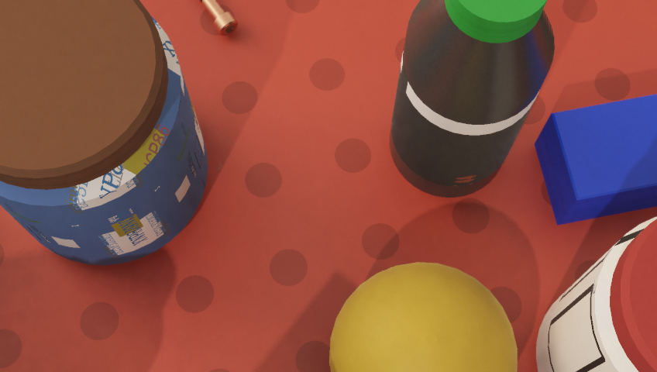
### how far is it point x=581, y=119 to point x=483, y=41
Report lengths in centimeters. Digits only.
10.0

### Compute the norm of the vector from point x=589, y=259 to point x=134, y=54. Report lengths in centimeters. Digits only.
20.1

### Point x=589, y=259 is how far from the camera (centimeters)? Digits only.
39.5

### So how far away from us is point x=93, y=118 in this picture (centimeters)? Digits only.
30.2

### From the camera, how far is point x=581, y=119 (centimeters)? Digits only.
37.7

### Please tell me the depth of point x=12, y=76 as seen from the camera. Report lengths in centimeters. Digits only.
30.7

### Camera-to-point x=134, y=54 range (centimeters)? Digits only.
30.9

